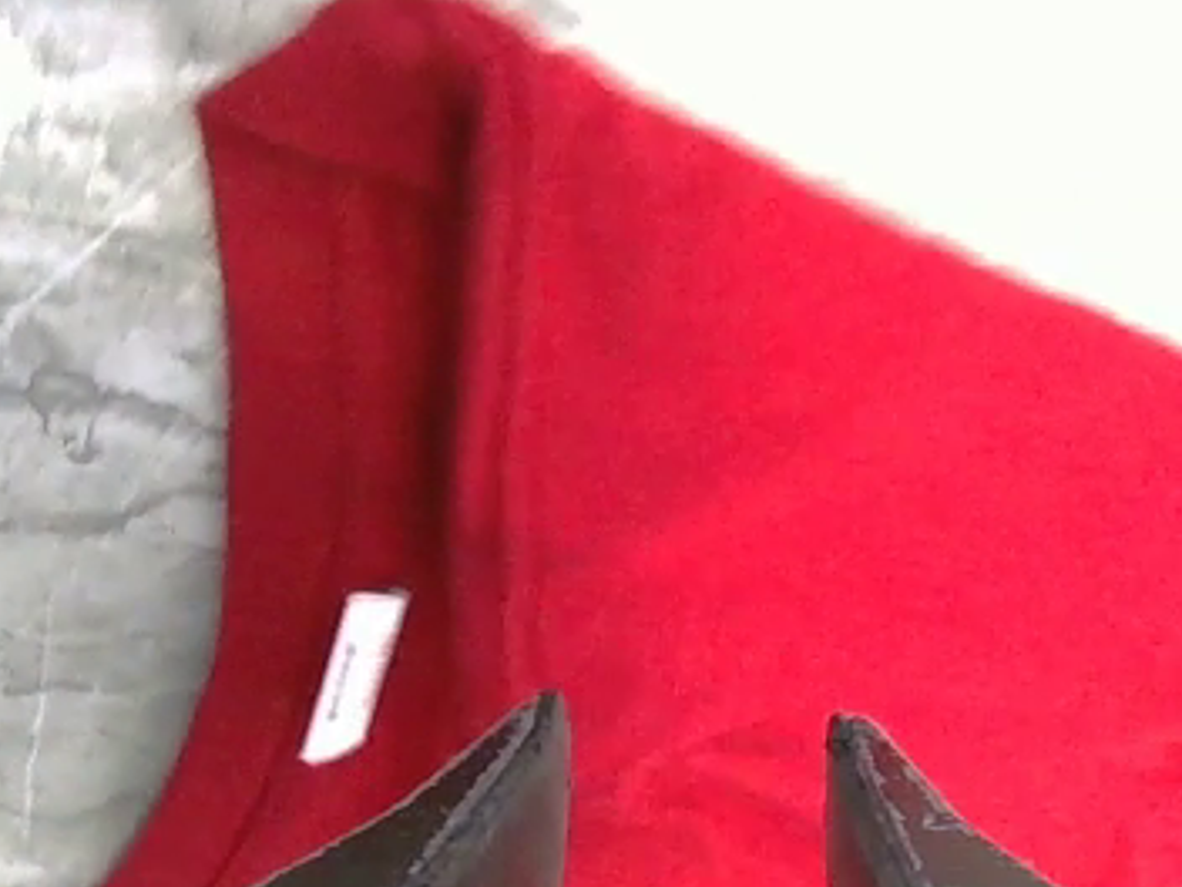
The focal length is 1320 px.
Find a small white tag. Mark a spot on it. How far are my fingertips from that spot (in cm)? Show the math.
Where the fingertips would meet: pixel (694, 739), depth ≈ 14.9 cm
Small white tag: pixel (367, 633), depth ≈ 20.6 cm
Forward = object depth - fingertip depth = 20.6 - 14.9 = 5.7 cm
Right of the fingertips ≈ -5.4 cm
Down from the fingertips ≈ -1.0 cm
Distance = √(forward² + right² + down²) = √(5.7² + (-5.4)² + (-1.0)²) = 7.9 cm
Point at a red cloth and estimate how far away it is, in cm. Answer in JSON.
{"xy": [720, 458], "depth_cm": 23.3}
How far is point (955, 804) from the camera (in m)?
0.302
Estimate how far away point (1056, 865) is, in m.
0.332
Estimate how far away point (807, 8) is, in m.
0.226
